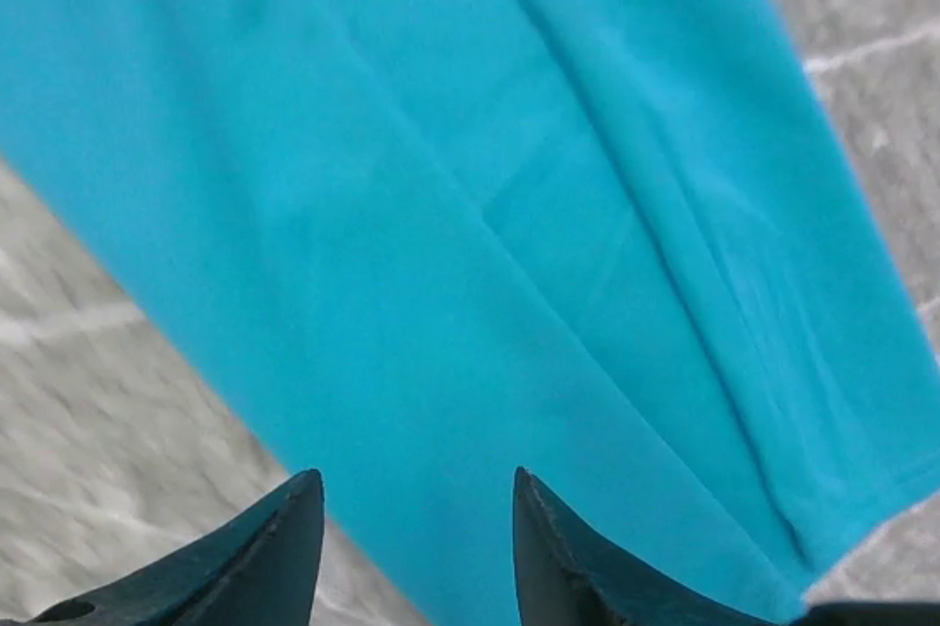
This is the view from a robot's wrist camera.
How far should you strafe to line up with the cloth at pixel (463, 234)?
About 13 mm to the right, I think.
Along the line the hand is pointing, how far ahead of the fingertips does the cloth lie?
116 mm ahead.
